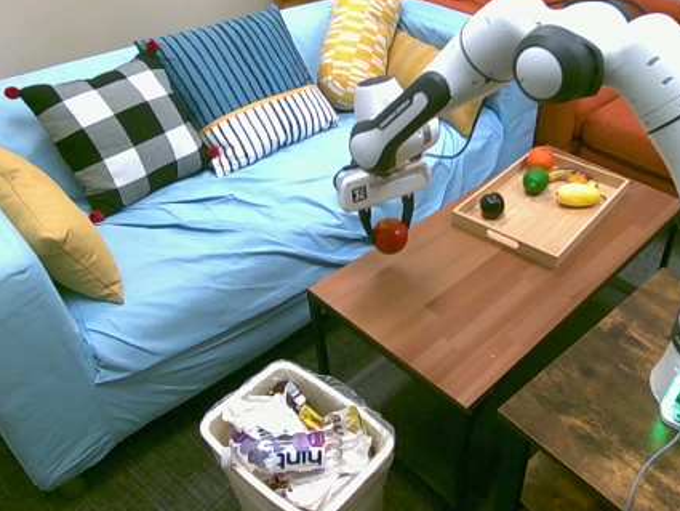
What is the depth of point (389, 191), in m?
1.308
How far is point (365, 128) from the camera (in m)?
1.091
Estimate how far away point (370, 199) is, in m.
1.293
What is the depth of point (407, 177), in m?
1.313
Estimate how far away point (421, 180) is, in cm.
133.4
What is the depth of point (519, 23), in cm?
89.0
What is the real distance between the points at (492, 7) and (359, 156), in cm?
34.9
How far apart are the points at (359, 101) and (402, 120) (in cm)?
18.6
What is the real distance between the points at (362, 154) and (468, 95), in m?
0.226
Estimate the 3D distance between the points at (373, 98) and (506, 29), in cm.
35.0
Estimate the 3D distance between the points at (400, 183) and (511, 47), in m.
0.469
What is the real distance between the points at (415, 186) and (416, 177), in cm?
2.2
